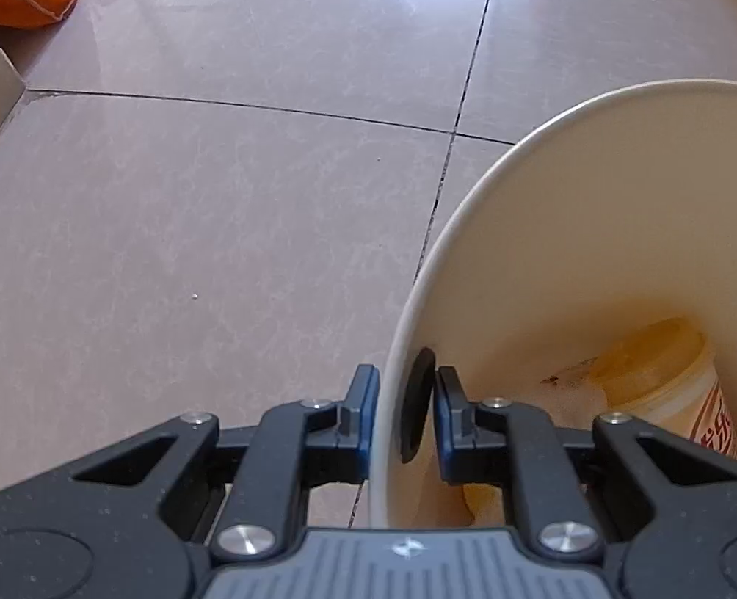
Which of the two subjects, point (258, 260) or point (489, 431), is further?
point (258, 260)

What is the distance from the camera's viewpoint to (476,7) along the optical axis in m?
0.534

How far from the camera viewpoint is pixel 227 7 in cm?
58.2

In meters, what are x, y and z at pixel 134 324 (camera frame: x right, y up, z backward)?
(-0.195, -0.023, -0.428)

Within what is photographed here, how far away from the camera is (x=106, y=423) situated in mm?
397

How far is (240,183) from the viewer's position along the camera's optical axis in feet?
1.544

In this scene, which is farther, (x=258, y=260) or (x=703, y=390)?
(x=258, y=260)

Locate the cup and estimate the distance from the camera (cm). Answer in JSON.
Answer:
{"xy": [678, 380], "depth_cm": 24.4}

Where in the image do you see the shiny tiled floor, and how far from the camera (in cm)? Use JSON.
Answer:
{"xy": [267, 64], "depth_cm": 52.9}

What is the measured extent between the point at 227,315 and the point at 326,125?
0.646ft

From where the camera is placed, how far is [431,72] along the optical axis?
1.642ft

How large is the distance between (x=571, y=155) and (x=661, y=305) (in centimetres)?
13.1

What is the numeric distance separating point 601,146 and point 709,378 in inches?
6.32

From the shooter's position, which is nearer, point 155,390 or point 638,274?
point 638,274

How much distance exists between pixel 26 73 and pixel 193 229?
0.424 m

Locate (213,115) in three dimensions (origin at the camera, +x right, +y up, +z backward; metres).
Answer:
(-0.157, 0.180, -0.509)

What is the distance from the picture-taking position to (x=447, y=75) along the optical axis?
1.627ft

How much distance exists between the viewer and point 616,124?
154 millimetres

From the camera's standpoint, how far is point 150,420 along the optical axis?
39.4 centimetres
